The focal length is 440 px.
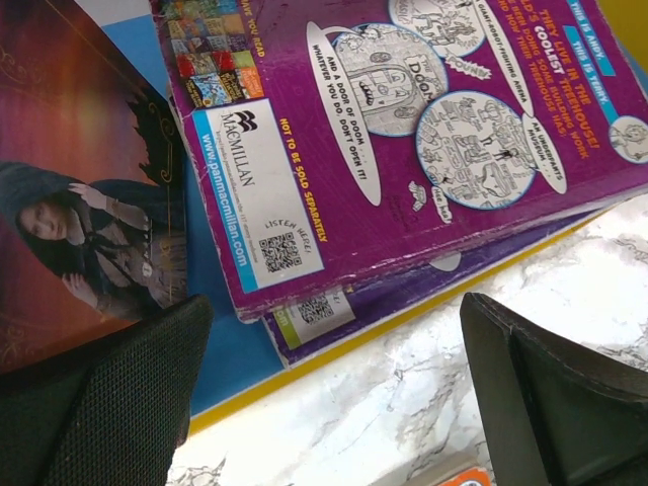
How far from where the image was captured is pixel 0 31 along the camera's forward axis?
0.13 metres

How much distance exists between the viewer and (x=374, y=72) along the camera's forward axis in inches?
6.84

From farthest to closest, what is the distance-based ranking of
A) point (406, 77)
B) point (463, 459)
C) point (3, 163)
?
point (463, 459) → point (406, 77) → point (3, 163)

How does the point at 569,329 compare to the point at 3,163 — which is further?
the point at 569,329

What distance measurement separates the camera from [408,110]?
17.2 cm

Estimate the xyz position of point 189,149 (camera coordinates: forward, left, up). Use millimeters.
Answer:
(157, 47, 33)

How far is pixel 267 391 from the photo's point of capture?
1.001 ft

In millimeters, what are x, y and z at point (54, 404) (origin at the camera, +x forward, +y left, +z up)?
(73, 44, -26)

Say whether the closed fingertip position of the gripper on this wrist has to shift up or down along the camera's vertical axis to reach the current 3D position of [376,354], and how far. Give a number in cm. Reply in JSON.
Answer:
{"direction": "down", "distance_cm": 6.4}

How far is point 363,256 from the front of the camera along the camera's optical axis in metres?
0.15

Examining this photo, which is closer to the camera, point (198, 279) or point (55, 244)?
point (55, 244)

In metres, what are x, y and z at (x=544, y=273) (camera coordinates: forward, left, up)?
(0.360, -0.188, -0.026)

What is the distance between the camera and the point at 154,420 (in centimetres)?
10.8

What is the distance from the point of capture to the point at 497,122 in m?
0.18

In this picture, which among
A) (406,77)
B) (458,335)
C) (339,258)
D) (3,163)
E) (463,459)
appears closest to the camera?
(3,163)

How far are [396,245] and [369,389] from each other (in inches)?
7.61

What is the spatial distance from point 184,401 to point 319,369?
0.665ft

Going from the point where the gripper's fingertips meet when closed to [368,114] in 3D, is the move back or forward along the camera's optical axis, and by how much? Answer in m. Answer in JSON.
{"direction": "forward", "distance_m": 0.020}

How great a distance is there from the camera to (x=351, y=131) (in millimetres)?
166

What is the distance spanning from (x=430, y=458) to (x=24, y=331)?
27.6 centimetres

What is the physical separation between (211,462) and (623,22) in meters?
0.39

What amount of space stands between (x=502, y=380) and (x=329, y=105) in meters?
0.11

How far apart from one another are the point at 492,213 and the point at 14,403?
0.15 meters

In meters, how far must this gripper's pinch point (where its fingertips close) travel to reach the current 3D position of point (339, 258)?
0.02

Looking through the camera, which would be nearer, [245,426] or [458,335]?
[245,426]

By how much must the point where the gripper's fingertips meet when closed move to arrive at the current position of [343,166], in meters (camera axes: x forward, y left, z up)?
(0.013, -0.004, 0.049)

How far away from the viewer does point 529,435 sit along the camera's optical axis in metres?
0.09
